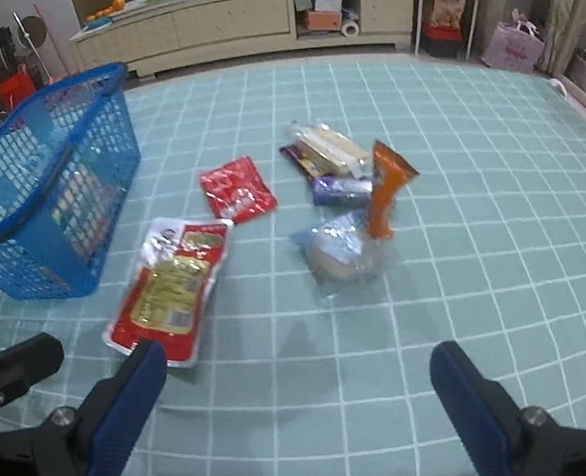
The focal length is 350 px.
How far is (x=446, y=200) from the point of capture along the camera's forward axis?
0.982ft

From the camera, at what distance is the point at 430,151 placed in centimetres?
34.3

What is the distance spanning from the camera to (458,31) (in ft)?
4.323

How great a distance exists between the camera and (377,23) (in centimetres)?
137.0

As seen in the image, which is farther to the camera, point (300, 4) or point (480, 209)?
point (300, 4)

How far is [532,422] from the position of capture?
0.192 feet

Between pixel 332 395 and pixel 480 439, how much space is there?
0.150 metres

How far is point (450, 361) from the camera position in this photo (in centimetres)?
9.0

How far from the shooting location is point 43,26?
1.319m

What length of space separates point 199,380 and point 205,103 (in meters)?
0.362

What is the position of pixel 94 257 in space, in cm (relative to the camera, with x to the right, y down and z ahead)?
(-17.4, 1.6, 27.2)

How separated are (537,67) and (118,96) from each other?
74.00 inches

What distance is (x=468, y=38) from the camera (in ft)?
4.384

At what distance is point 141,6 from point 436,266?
1619 mm

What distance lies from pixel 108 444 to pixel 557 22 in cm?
202.6

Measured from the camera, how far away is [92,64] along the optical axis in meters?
1.357

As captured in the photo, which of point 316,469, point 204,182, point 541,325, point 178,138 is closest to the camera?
point 316,469

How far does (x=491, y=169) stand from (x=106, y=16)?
1.694 m

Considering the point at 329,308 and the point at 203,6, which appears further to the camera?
the point at 203,6

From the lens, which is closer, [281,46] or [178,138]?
[178,138]

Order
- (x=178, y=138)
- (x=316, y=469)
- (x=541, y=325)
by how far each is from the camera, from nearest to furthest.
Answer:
(x=316, y=469), (x=541, y=325), (x=178, y=138)

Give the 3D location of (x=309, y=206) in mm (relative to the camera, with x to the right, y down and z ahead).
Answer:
(15, -28, 307)

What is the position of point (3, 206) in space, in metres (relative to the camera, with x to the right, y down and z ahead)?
(-0.320, -0.036, 0.289)
